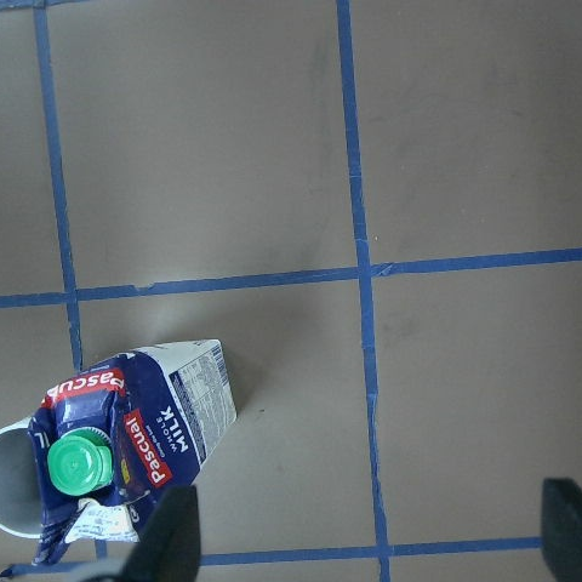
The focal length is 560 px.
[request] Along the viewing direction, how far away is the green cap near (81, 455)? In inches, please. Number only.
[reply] 10.5
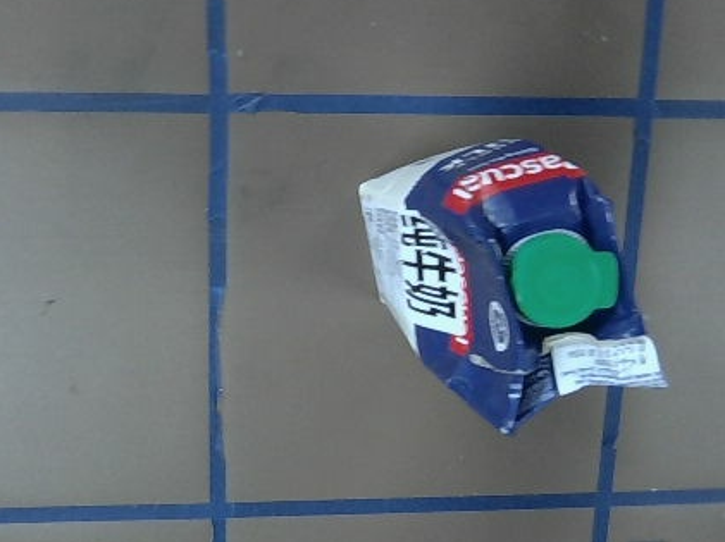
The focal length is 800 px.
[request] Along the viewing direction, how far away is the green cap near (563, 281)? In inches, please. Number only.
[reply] 10.3
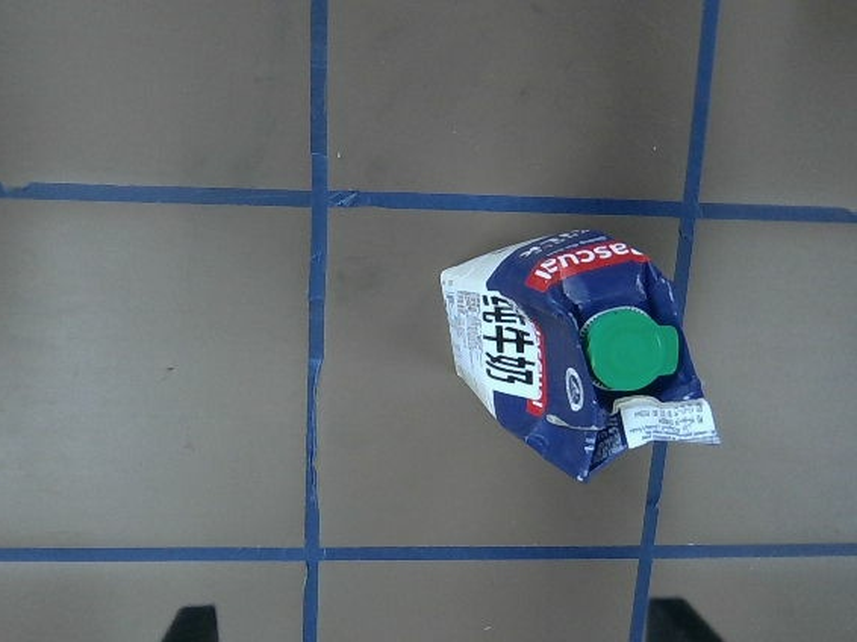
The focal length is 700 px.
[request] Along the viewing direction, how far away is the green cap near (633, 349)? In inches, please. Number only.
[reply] 10.5
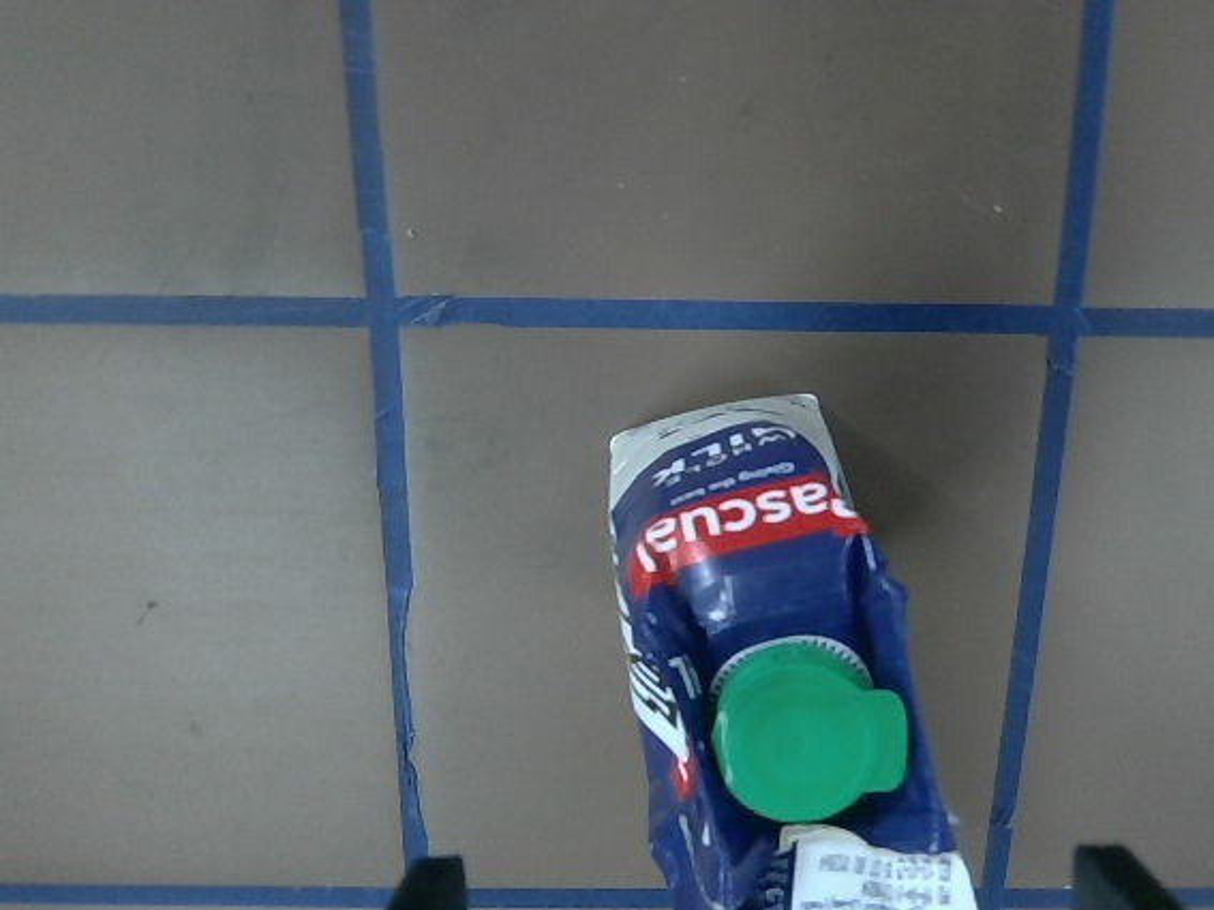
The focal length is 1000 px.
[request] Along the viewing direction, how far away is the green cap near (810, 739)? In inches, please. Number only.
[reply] 6.9
